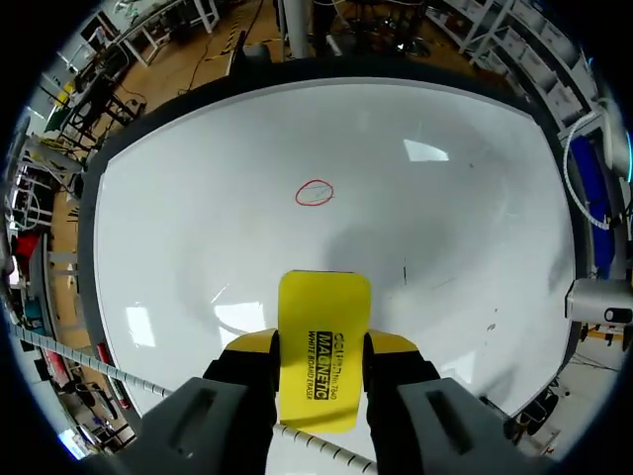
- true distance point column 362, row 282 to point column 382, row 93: 23.1 cm
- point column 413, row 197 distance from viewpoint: 18.6 cm
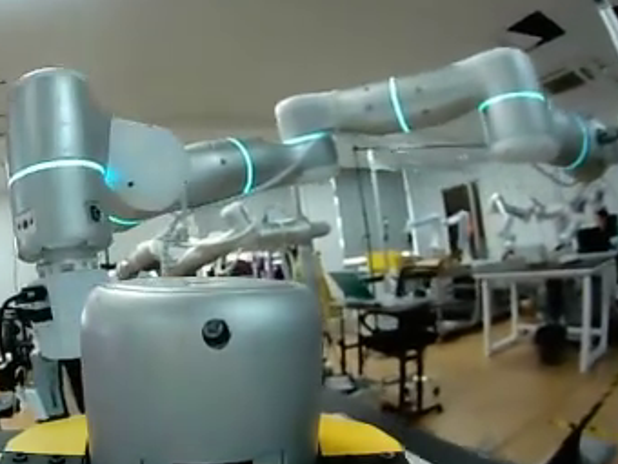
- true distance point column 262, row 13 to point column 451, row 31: 156.5 cm
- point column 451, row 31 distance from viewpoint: 272.3 cm
